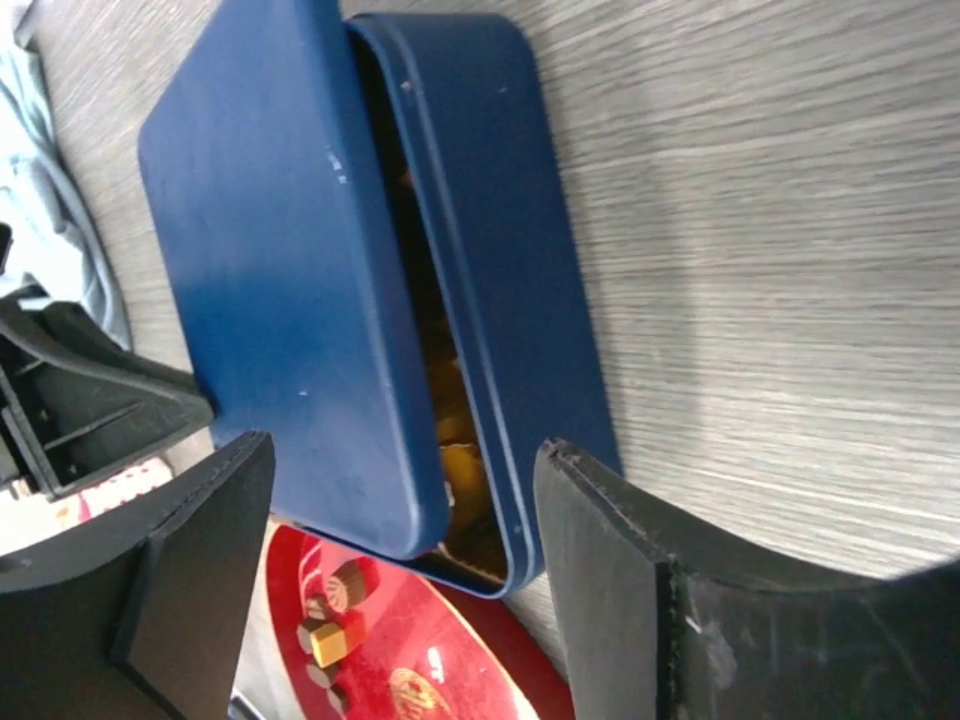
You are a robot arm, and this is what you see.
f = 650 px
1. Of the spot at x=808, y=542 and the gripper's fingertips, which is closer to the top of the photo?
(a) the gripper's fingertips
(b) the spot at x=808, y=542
(a)
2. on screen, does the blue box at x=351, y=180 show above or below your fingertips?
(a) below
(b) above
(b)
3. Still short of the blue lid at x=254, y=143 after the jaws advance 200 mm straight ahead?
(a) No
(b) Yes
(a)
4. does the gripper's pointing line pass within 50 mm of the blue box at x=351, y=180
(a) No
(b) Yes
(b)
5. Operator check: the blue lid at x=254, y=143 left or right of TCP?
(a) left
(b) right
(a)
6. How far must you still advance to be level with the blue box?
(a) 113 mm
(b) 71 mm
(b)
